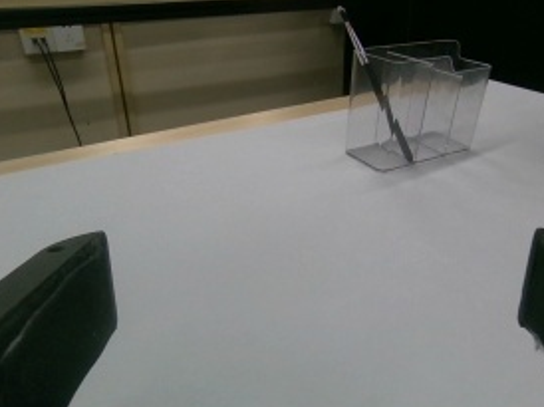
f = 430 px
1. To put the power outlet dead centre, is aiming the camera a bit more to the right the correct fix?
no
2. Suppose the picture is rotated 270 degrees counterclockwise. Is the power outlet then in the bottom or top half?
top
